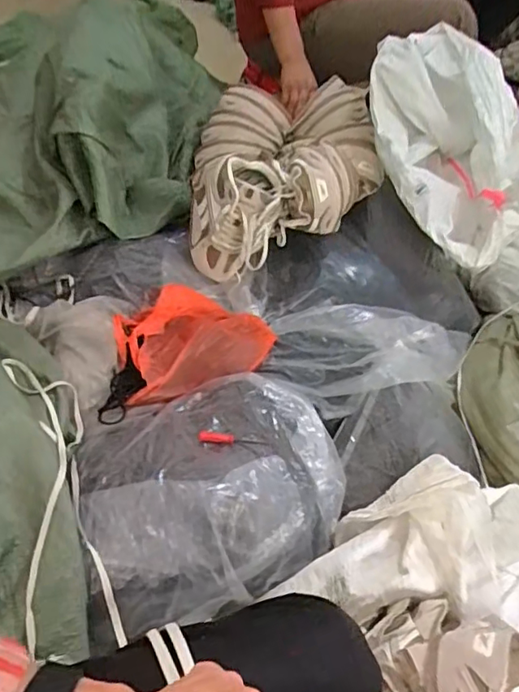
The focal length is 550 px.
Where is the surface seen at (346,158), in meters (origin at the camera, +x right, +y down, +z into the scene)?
(0.175, -0.377, 1.099)

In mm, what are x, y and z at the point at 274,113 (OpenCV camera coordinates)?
(31, -487, 1145)

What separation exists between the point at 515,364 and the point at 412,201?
358mm

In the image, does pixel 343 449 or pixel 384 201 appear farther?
pixel 384 201

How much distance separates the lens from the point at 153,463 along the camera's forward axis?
0.704 metres

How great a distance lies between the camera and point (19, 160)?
110.2 centimetres

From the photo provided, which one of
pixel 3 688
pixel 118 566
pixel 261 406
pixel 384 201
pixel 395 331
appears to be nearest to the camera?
pixel 3 688

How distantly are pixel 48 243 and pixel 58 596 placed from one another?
0.631m

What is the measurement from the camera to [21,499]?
2.131 ft

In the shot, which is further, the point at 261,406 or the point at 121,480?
the point at 261,406

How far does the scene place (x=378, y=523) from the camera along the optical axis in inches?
29.82

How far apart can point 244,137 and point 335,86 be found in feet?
0.792

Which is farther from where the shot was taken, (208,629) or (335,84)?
(335,84)

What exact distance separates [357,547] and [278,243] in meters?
0.590

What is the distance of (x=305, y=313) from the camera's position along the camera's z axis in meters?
1.016

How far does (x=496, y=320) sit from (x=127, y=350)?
721 millimetres

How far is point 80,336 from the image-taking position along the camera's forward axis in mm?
892

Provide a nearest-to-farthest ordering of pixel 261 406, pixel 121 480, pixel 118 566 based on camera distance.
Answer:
pixel 118 566
pixel 121 480
pixel 261 406

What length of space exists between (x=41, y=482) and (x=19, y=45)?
1.352 metres

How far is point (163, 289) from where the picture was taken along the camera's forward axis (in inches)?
37.56

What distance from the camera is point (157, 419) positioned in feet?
2.657

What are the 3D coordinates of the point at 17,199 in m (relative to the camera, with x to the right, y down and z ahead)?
(-0.479, -0.290, 1.084)

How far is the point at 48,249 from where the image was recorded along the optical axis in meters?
1.004
